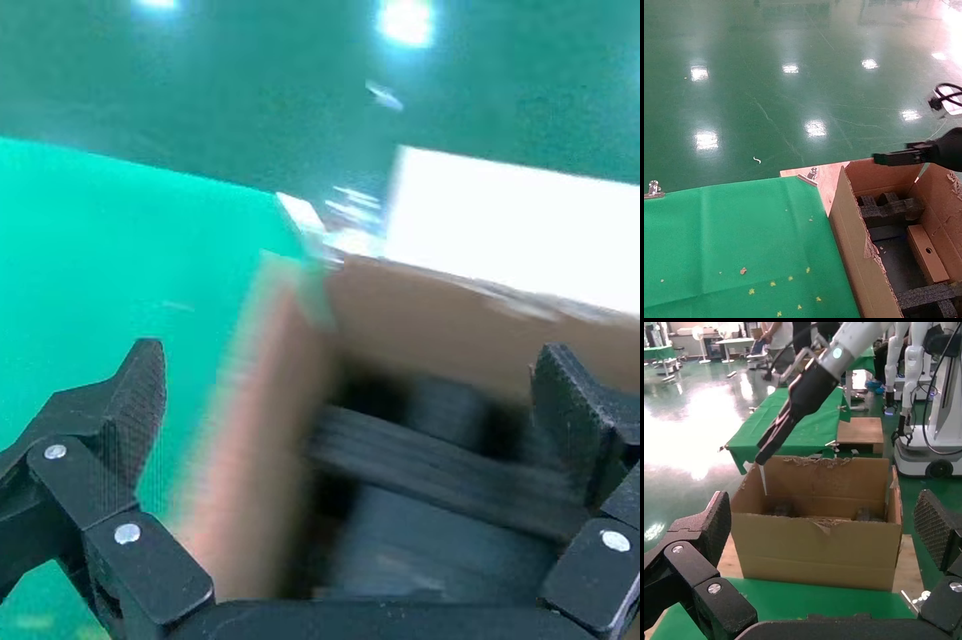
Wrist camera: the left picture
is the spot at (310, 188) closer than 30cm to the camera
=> No.
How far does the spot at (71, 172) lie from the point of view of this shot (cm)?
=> 57.9cm.
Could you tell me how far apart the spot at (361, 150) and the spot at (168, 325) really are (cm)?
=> 24.9cm.
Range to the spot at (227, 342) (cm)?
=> 50.0cm.
